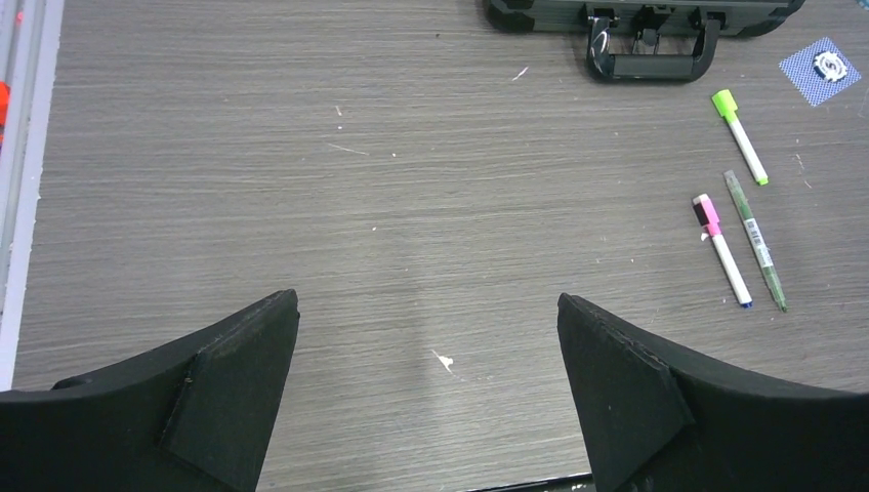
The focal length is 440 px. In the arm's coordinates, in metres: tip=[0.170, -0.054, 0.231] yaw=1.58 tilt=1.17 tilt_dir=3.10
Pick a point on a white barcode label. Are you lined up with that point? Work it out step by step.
White barcode label: at (752, 230)
Spot straight below the gripper: (394, 348)
Error right in the picture ≈ 0.347 m
Error up in the picture ≈ 0.117 m
Picture right, in the arm's axes = (cos(yaw), sin(yaw)) = (cos(1.58), sin(1.58)) = (-0.009, 1.000)
Picture up, in the arm's axes = (-sin(yaw), cos(yaw)) = (-1.000, -0.009)
Move = error right × picture right + error up × picture up = 0.347 × (-0.009, 1.000) + 0.117 × (-1.000, -0.009) = (-0.120, 0.346) m
Goal = tip + move = (0.170, -0.054) + (-0.120, 0.346) = (0.050, 0.292) m
Distance to move = √((-0.120)² + 0.346²) = 0.366 m
Lined up (within 0.02 m)? 0.366 ≥ 0.02, so no
